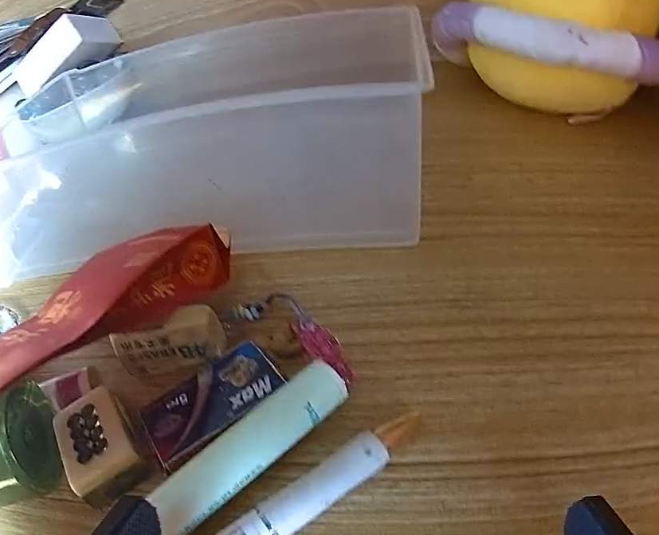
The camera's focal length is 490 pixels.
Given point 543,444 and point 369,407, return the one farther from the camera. point 369,407
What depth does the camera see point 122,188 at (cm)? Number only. 19.8
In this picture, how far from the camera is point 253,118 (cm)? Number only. 17.2
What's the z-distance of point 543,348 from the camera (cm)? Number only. 15.7
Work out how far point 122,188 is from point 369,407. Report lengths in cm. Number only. 13.8
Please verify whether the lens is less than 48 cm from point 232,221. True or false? true
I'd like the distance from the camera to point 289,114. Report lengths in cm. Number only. 16.9
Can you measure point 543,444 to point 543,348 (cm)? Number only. 3.8
